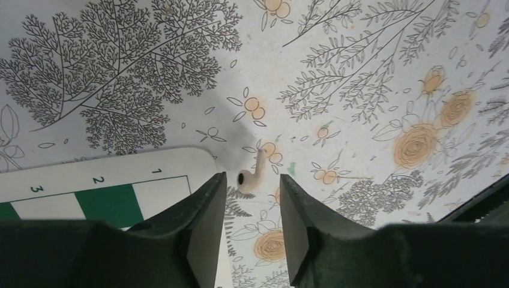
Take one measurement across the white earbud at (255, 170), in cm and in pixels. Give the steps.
Actual span ≈ 3.3 cm
Opposite edges: (239, 190), (266, 157)
Span in pixels = √((266 − 239)² + (190 − 157)²) = 43 px
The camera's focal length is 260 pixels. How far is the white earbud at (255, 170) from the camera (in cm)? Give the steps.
Distance from the camera = focal length × actual span / span in pixels = 260 × 3.3 / 43 = 20.0 cm
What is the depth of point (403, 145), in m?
0.212
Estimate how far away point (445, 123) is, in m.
0.210
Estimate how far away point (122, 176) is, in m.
0.172
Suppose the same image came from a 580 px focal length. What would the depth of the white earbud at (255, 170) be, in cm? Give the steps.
Distance from the camera = focal length × actual span / span in pixels = 580 × 3.3 / 43 = 44.5 cm
